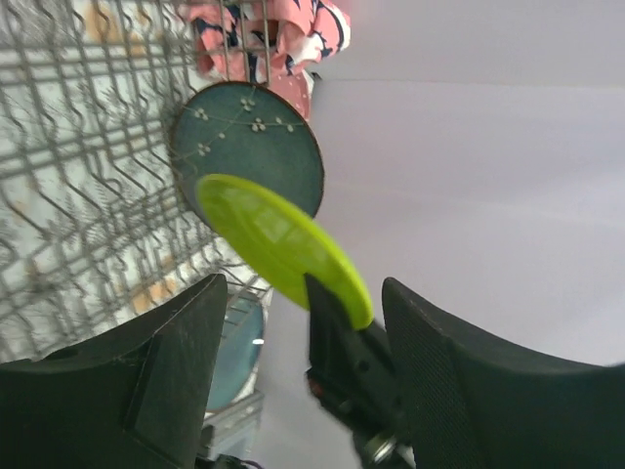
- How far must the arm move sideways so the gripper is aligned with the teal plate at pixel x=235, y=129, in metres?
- From here, 0.086 metres left.
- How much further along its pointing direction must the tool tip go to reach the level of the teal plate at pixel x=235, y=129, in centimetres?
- 32.1 centimetres forward.
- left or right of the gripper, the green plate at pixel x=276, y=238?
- The green plate at pixel x=276, y=238? left.
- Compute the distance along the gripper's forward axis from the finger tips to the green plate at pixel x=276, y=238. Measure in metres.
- Approximately 0.087 metres.
